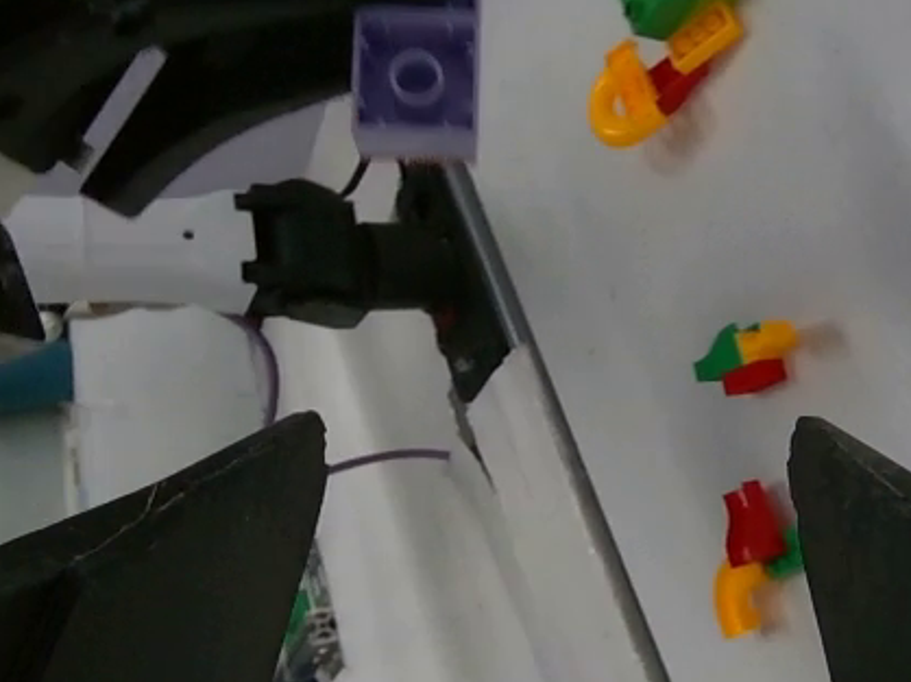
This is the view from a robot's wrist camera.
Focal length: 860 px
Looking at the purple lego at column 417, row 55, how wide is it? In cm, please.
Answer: 3.2 centimeters
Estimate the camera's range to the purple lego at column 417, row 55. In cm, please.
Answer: 21.9 centimeters
